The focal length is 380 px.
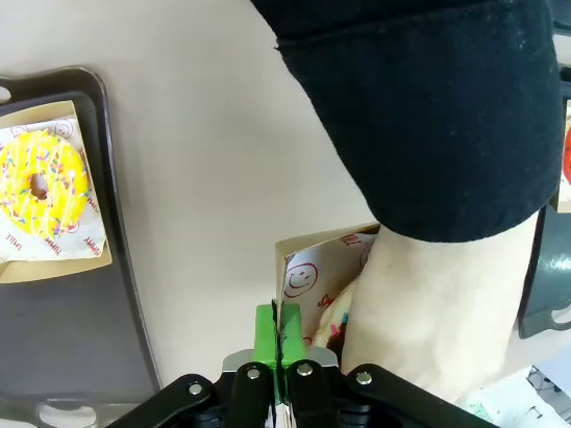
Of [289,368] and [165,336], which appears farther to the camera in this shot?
[165,336]

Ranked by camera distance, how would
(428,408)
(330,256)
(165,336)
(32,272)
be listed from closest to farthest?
1. (428,408)
2. (330,256)
3. (32,272)
4. (165,336)

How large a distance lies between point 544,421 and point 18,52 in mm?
1026

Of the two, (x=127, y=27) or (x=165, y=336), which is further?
(x=165, y=336)

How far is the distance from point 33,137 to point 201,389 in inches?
10.57

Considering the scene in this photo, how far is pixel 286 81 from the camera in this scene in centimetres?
32.5

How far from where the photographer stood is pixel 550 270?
46.1 centimetres

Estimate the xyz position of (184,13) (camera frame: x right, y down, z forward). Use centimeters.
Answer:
(-8.7, -17.6, 28.9)

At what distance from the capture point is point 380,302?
0.483 feet

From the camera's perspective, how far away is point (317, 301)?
6.14 inches

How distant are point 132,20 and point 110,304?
0.274m

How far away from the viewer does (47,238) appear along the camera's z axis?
0.304 metres

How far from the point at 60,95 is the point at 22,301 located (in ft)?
0.721

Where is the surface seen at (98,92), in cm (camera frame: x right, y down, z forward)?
(-15.4, -10.1, 27.5)

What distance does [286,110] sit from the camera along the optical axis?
332mm

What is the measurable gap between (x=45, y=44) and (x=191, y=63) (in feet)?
0.465

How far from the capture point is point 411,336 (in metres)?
0.144

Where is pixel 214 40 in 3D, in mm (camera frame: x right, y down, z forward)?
(-62, -152, 302)

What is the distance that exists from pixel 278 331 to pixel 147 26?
285 millimetres

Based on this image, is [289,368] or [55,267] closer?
[289,368]

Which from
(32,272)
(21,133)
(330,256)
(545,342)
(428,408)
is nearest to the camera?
(428,408)

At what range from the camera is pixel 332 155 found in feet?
1.159

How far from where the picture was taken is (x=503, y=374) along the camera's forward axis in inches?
20.41
